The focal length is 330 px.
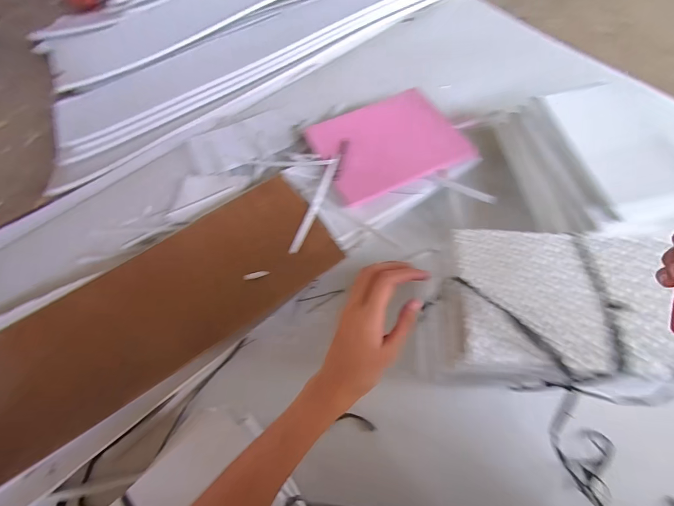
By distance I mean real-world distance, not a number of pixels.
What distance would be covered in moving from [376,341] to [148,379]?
0.441m

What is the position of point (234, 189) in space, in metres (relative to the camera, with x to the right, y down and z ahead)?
(-0.211, -0.131, 0.675)

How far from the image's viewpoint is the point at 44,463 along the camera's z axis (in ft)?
1.522

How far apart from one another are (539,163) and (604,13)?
791 mm

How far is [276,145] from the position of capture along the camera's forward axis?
72.7cm

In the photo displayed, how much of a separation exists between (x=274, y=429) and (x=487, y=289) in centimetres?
25.7

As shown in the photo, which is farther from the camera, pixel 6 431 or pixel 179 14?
pixel 179 14

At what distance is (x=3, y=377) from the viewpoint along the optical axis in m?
0.483

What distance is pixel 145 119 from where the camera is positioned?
89.1cm

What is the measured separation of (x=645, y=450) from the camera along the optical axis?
46.3cm

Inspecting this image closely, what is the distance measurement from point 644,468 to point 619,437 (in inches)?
1.76

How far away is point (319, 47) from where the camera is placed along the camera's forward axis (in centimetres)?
89.5

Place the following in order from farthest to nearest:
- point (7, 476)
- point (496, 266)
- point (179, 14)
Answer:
point (179, 14)
point (7, 476)
point (496, 266)

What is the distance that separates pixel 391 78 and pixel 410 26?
0.182 meters

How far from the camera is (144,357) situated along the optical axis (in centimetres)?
53.9

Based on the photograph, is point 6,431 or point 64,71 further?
point 64,71

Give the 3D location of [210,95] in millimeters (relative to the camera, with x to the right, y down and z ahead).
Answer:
(-344, -426, 884)

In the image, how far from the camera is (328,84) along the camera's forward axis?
0.820 m

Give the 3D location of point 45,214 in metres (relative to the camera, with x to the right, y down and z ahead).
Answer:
(-0.664, -0.088, 0.742)

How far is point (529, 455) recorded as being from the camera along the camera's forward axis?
47.7cm

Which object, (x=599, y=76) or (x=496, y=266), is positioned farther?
(x=599, y=76)

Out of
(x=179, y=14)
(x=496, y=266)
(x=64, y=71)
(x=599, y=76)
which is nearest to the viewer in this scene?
(x=496, y=266)

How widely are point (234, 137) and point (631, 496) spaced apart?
2.995 ft
